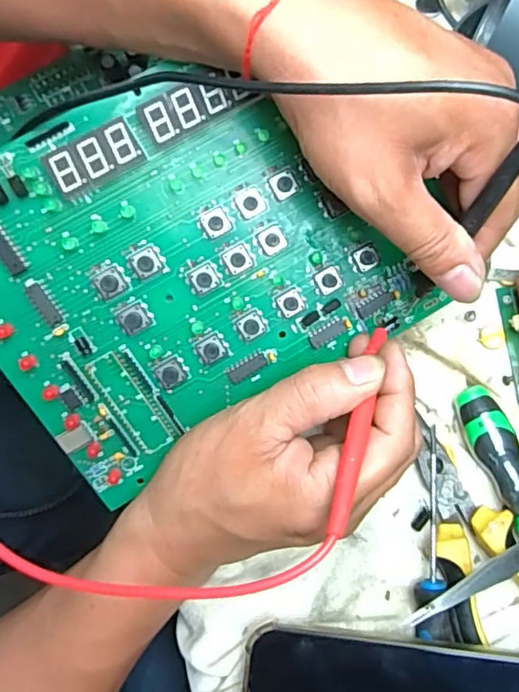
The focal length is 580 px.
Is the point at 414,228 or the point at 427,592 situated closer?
the point at 414,228

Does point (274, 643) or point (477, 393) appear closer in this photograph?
point (274, 643)

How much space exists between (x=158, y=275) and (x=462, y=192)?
0.140 metres

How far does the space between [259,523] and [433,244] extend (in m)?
0.132

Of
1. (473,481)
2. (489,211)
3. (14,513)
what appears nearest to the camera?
(489,211)

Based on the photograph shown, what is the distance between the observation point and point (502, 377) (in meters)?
0.313

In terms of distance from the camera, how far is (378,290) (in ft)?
0.937

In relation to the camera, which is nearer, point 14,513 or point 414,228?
point 414,228

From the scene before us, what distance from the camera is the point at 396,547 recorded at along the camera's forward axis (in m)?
0.292

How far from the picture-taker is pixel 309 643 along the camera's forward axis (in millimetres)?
263

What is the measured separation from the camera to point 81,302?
277 mm

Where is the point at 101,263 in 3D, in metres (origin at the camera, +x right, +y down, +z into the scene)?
(-0.068, -0.037, 0.275)

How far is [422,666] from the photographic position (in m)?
0.249

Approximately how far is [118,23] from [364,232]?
0.434 ft

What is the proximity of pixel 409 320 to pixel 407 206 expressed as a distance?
0.090m

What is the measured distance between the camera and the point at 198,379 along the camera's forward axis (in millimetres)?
287

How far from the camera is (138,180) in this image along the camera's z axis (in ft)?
0.883

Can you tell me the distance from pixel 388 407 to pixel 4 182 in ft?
0.609

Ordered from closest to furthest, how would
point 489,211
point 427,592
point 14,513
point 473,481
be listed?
1. point 489,211
2. point 427,592
3. point 473,481
4. point 14,513

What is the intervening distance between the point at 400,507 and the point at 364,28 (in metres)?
0.224

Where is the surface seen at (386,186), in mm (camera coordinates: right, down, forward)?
(47, -58, 205)

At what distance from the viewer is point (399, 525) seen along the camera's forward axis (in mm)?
296

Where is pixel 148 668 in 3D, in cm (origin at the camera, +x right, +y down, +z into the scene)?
(-6.2, 18.9, 35.6)
